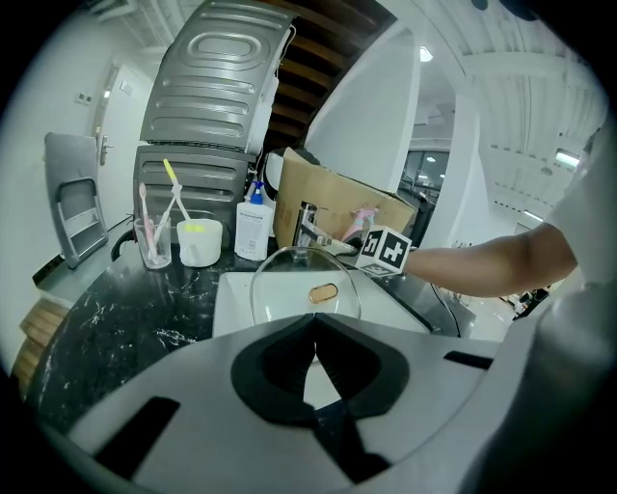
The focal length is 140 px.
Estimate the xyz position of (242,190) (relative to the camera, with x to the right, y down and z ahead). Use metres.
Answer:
(-0.294, -0.224, 0.573)

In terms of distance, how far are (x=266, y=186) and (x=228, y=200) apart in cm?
77.4

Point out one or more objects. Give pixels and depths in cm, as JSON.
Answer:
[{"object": "lid", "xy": [290, 275], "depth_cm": 38.7}]

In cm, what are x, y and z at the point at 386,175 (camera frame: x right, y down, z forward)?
(49.8, -44.7, 85.3)

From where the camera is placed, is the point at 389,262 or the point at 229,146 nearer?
the point at 389,262

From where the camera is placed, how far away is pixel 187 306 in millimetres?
186

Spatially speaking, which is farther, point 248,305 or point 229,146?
point 229,146

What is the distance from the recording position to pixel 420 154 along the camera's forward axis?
4468mm

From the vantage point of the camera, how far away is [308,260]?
46.0 cm

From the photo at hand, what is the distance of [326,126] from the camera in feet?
5.06

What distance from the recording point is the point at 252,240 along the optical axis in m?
0.35

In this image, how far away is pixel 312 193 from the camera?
476 mm

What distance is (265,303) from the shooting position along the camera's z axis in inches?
12.12

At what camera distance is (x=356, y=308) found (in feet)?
1.25

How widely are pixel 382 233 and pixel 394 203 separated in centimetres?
40.0

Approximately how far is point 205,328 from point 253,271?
7.24 inches

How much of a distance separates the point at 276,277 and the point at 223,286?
0.430 ft

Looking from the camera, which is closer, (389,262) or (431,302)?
(389,262)
